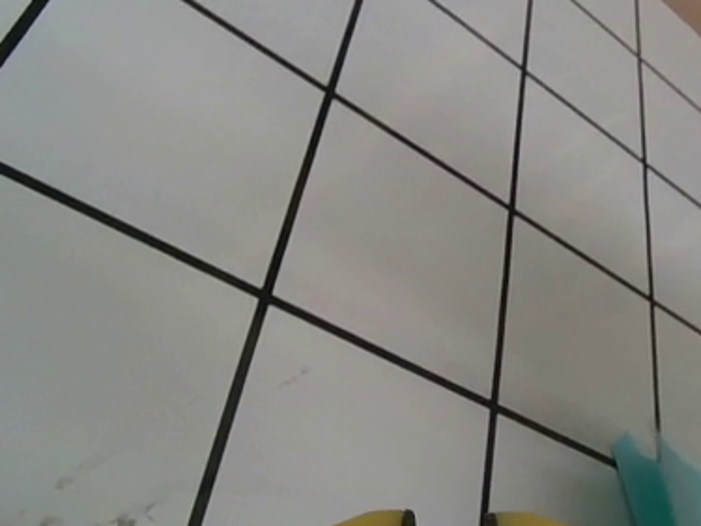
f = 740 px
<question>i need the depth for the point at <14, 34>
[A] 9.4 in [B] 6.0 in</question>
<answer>A</answer>
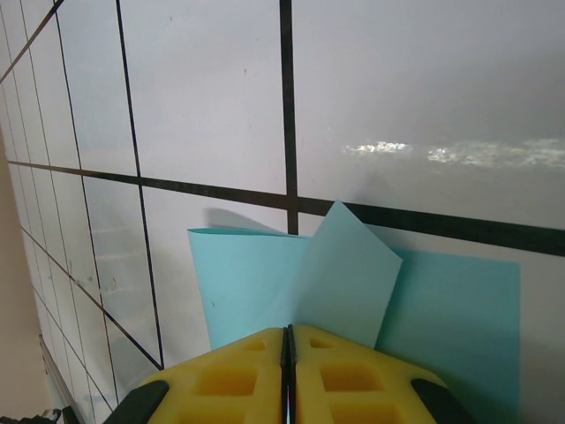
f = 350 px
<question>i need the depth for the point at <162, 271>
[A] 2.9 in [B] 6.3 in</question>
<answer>B</answer>
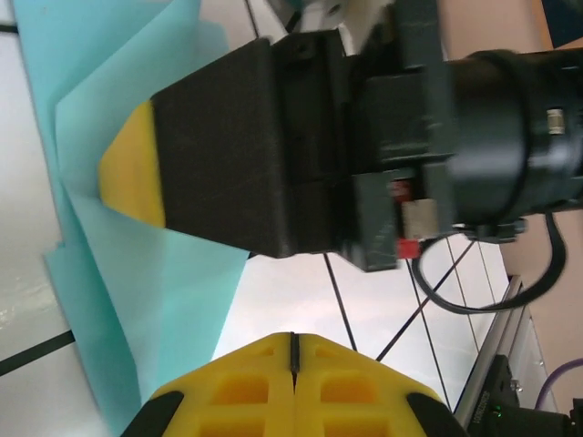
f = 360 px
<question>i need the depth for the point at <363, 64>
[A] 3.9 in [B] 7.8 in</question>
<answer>A</answer>
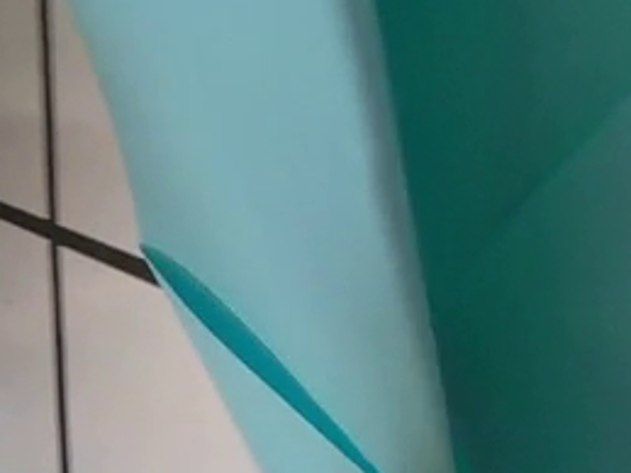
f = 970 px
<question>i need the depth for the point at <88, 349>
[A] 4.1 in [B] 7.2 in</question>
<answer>B</answer>
